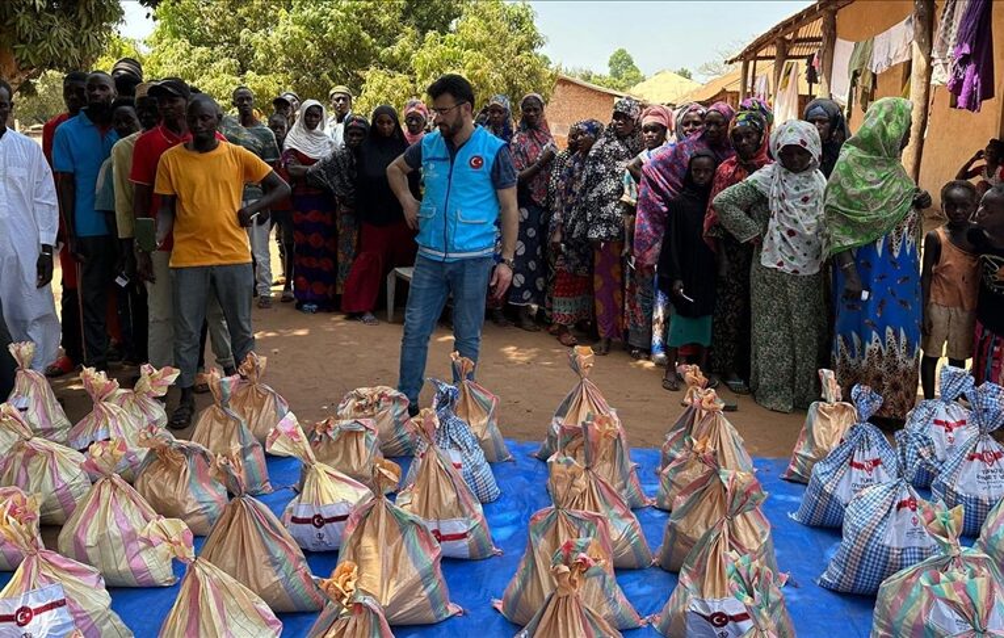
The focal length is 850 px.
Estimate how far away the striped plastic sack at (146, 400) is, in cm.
385.5
